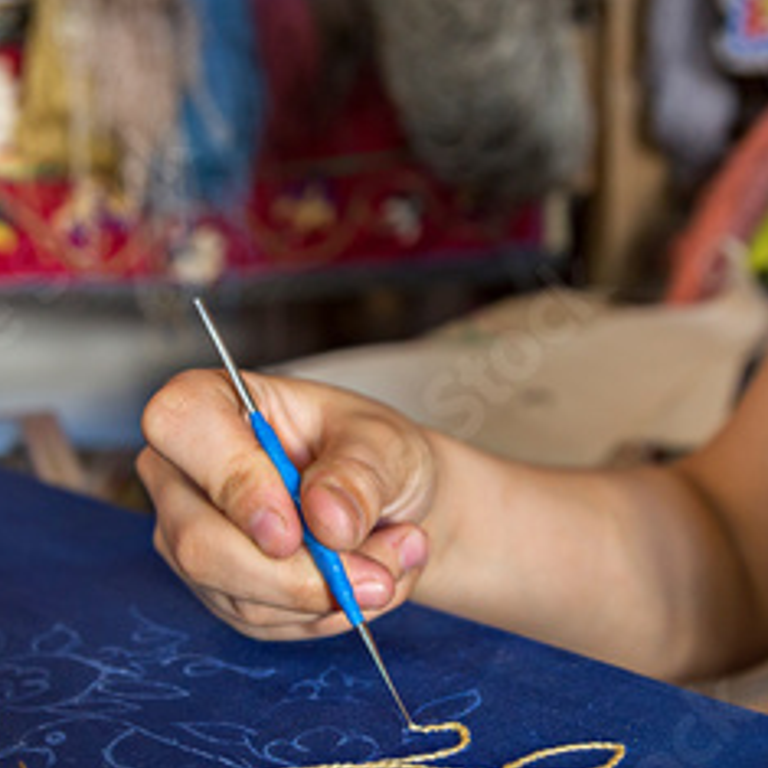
Need the embroidery needle at (295, 491)'s length.
5.6 inches.

Camera distance of the embroidery needle at (295, 491)?
27.1 inches.

